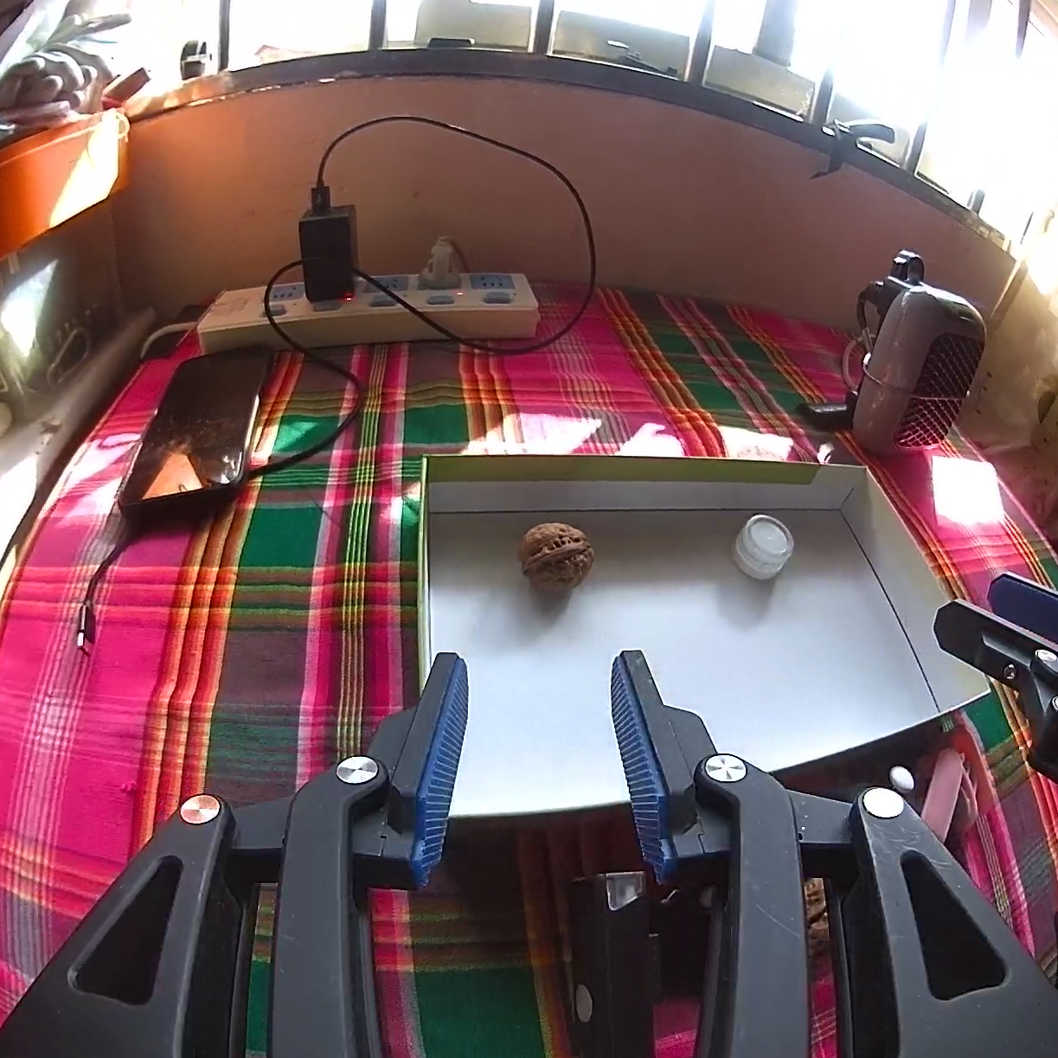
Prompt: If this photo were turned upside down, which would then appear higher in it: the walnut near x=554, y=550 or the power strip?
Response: the walnut

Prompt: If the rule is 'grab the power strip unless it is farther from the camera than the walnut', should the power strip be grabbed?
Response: no

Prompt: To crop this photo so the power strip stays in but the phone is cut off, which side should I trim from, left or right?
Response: left

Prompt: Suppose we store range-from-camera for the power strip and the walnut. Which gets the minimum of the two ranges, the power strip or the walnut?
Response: the walnut

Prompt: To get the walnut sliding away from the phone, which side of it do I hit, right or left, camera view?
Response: left

